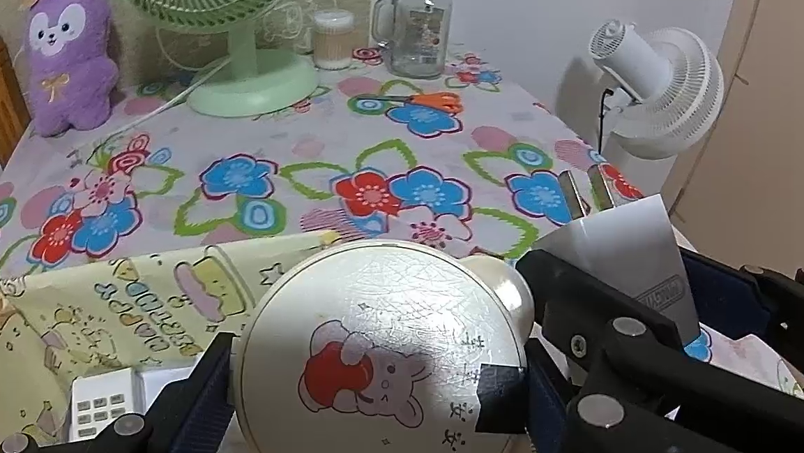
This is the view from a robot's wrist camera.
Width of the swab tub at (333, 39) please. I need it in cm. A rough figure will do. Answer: Probably around 6 centimeters.
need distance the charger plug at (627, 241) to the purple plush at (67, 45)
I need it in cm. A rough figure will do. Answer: approx 57 centimeters
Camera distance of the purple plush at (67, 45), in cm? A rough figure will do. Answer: The camera is 39 centimeters from the purple plush at (67, 45).
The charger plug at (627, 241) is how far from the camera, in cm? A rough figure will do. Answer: 10 centimeters from the camera.
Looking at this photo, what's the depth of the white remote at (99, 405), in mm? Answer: Roughly 187 millimeters.
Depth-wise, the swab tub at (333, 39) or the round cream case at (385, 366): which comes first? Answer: The round cream case, I think.
